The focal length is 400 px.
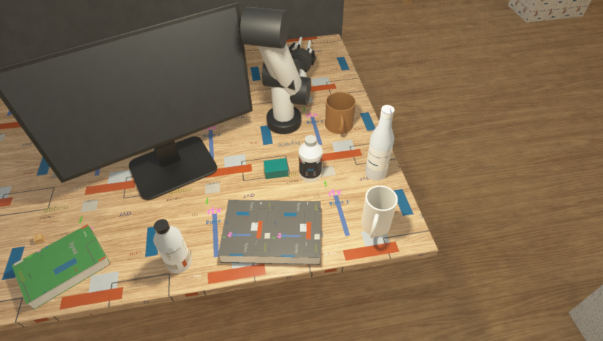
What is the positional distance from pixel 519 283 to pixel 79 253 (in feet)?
5.542

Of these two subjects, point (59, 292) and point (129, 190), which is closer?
point (59, 292)

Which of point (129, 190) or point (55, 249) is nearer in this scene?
point (55, 249)

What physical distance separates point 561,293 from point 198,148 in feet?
5.276

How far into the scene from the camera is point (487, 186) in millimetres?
2100

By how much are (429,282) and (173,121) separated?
128.6 centimetres

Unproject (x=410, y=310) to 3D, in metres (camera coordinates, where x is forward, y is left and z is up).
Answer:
(1.673, -0.451, -0.580)

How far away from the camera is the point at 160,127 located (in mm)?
1046

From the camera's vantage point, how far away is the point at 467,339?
5.234ft

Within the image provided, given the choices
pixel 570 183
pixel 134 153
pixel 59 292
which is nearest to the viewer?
pixel 59 292

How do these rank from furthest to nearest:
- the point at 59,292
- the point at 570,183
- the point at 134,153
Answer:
the point at 570,183 > the point at 134,153 > the point at 59,292

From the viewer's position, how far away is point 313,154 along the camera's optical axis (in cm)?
104.9

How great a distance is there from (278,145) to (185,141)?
0.282 m

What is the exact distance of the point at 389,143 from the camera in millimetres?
1021

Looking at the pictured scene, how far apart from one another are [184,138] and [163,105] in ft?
0.804

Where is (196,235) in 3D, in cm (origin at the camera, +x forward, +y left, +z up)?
(101.3, 26.3, -16.3)

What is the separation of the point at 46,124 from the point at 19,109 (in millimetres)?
62

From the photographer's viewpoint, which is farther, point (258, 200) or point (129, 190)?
point (129, 190)

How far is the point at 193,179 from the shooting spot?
112.2 centimetres

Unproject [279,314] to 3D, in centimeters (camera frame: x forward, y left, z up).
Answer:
(166.9, 8.9, -59.4)

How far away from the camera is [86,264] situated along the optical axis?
92.8cm

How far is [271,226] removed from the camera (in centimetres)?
98.7

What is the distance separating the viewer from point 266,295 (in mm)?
1725
